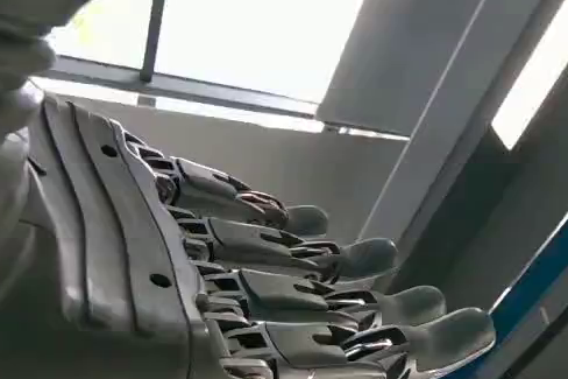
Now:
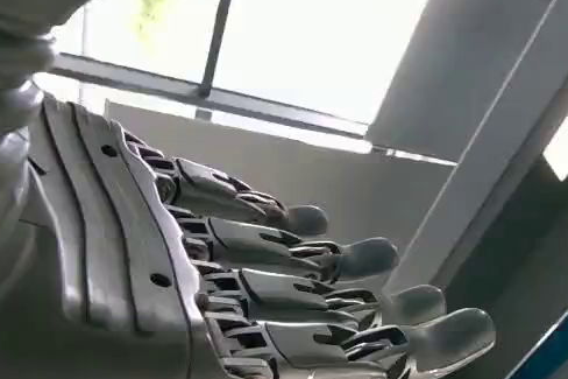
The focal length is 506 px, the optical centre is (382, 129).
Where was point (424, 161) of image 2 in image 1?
[377, 137]
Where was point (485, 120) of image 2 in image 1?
[435, 95]
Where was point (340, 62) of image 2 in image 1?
[286, 42]
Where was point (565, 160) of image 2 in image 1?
[511, 131]
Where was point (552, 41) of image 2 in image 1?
[496, 14]
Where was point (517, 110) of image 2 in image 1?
[465, 83]
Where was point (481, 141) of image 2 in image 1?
[431, 116]
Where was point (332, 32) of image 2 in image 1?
[276, 11]
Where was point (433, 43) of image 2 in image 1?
[380, 19]
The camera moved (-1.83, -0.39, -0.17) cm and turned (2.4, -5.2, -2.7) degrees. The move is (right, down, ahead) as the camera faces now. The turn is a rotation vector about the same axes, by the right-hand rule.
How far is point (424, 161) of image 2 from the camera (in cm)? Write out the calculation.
Match in image 1: (377, 137)
Lens distortion: small
Corrected for the turn = (377, 137) rotated by (-2.4, 5.2, 2.7) degrees = (422, 159)
Parallax in x = 422 − 424 = -2 px, too small to triangulate
Depth by eye ≈ 370.4 cm
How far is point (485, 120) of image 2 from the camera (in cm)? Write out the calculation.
Match in image 1: (435, 95)
Lens distortion: small
Corrected for the turn = (435, 95) rotated by (-2.4, 5.2, 2.7) degrees = (483, 120)
Parallax in x = 483 − 485 = -2 px, too small to triangulate
Depth by eye ≈ 350.8 cm
